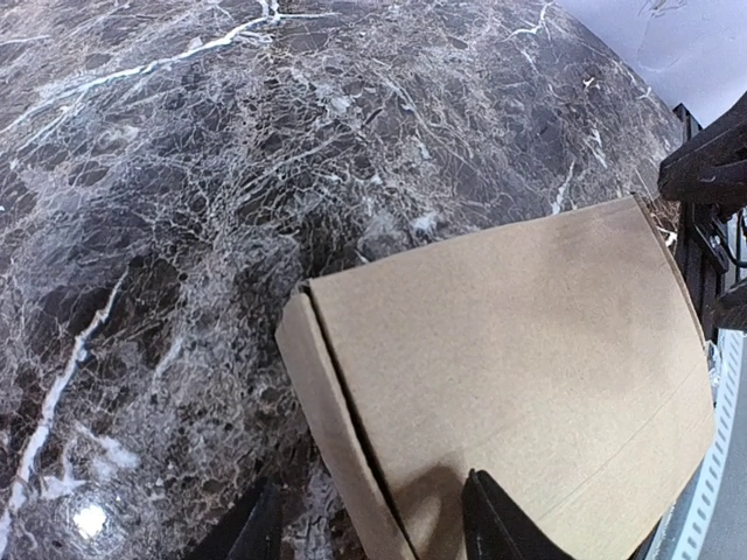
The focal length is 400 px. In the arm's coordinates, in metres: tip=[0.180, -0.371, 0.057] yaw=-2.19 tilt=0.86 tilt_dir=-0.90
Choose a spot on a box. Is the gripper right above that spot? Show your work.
Box: at (528, 352)
Spot straight below the gripper: (373, 493)
Offset right in the image ≈ 0.049 m
Offset up in the image ≈ 0.038 m
Image right, in the arm's axes = (cos(yaw), sin(yaw)) = (cos(-2.19), sin(-2.19)) = (-0.580, -0.814)
Image up, in the arm's axes = (-sin(yaw), cos(yaw)) = (0.814, -0.580)
Move = offset right · image right + offset up · image up = 0.049 · (-0.580, -0.814) + 0.038 · (0.814, -0.580) = (0.003, -0.062) m
New position = tip + move = (0.180, -0.371) + (0.003, -0.062) = (0.183, -0.433) m
Length of the move = √(0.003² + (-0.062)²) = 0.062 m
Lined up (within 0.02 m)? 0.062 ≥ 0.02, so no
